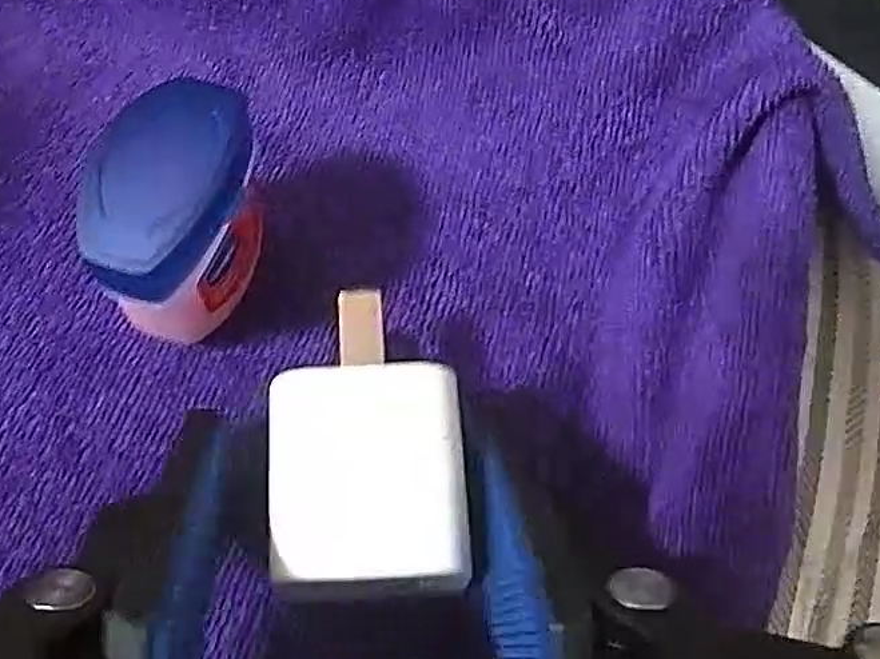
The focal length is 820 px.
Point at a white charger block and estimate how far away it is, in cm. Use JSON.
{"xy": [366, 452], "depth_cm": 10.1}
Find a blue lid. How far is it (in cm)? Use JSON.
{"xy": [166, 176], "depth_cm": 11.6}
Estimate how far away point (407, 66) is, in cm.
15.8
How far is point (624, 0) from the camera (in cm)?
13.7
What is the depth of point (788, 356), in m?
0.100
